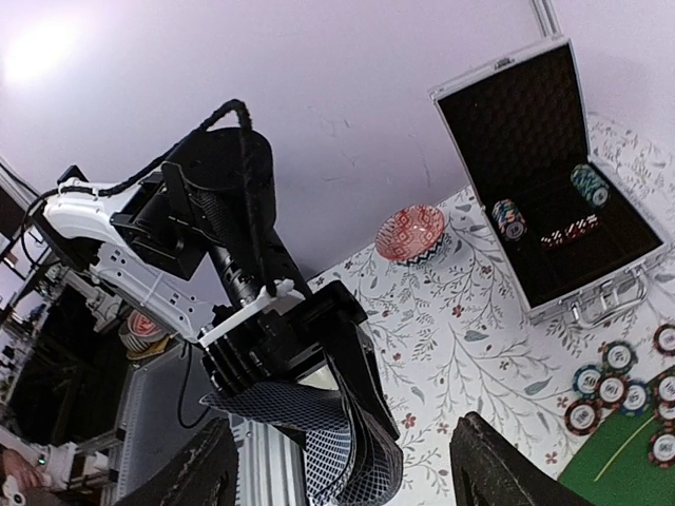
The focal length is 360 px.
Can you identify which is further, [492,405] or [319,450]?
[492,405]

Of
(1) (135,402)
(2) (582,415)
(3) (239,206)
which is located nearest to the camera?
(3) (239,206)

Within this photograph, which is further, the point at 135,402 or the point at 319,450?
the point at 135,402

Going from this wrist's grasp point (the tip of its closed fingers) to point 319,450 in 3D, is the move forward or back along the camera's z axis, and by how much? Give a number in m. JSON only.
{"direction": "forward", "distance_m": 0.064}

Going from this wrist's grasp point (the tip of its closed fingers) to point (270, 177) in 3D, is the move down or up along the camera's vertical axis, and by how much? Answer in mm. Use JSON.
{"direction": "up", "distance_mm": 96}

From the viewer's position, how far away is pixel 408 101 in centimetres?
58.8

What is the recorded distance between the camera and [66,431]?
7.743 feet

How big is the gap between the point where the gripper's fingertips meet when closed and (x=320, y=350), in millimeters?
120

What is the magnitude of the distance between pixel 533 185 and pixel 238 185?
1.520ft

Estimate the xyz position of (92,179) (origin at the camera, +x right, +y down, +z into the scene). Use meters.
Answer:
(-0.471, -0.136, 0.566)

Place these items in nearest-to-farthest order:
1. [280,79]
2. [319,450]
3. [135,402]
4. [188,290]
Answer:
[319,450], [188,290], [280,79], [135,402]

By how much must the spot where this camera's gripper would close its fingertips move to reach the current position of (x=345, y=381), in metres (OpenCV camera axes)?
(0.002, 0.022, 0.103)

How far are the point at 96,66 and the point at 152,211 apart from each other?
0.428 meters

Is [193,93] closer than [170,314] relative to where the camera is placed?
No

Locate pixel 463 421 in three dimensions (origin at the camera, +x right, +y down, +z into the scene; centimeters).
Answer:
(3.4, 4.6, 8.6)

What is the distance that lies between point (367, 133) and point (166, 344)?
0.695 metres

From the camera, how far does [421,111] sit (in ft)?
1.974

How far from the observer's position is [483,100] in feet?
1.323

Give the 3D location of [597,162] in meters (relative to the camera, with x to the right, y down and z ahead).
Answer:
(0.434, -0.148, 0.483)

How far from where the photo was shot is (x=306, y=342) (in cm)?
21.0

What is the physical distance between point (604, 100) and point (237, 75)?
2.170ft

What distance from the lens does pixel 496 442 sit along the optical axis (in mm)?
72

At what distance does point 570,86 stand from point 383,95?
0.310m

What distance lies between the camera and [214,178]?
0.624 feet

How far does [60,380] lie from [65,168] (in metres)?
3.530

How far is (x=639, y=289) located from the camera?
12.85 inches

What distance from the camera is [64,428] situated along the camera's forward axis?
2349 millimetres
